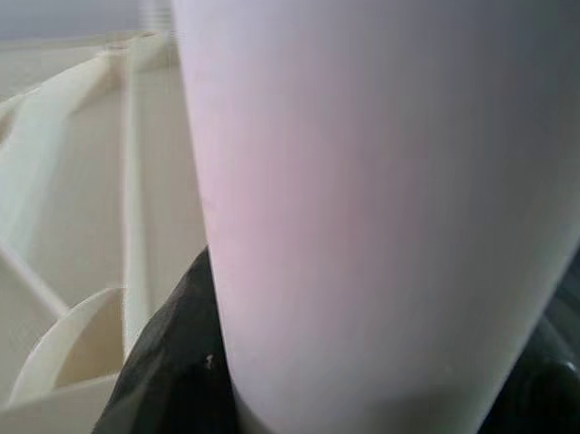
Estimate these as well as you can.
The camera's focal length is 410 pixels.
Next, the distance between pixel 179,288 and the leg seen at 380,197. roughly 3.9 centimetres
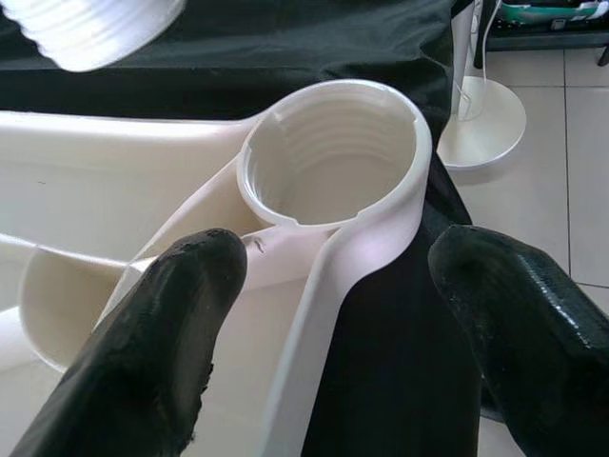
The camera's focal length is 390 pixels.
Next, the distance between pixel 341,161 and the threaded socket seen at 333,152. roughly 0.5 centimetres
